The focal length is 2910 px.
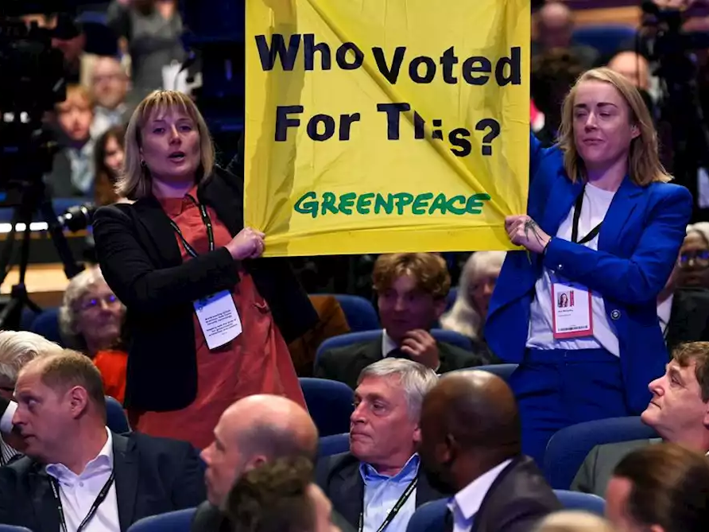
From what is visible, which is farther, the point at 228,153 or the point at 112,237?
the point at 228,153

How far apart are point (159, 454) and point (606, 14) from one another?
15545 millimetres

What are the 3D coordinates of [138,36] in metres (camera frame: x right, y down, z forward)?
(-1.59, -1.69, 21.40)

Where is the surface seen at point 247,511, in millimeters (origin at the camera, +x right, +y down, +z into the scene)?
(-204, 469, 5556)

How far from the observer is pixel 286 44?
337 inches

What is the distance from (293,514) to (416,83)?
323 centimetres

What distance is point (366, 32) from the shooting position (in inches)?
338

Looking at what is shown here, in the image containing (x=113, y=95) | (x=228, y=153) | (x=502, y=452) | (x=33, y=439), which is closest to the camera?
(x=502, y=452)

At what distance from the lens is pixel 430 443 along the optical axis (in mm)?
6380

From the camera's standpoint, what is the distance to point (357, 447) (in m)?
8.02

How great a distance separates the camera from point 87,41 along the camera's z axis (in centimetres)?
1383

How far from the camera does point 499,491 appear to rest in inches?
247

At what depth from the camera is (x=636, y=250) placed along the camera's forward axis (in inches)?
326

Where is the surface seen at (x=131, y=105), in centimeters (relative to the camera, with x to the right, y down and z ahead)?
(-153, -110, 2003)

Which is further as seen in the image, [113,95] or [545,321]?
[113,95]

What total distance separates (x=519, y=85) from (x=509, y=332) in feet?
2.38

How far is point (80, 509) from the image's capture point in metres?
8.11

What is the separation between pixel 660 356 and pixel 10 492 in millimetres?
1892

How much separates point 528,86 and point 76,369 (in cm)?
153

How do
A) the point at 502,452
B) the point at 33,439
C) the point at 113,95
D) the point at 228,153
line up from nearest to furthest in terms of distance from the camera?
the point at 502,452, the point at 33,439, the point at 228,153, the point at 113,95

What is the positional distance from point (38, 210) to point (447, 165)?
19.1ft

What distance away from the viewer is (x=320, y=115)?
8.55 metres
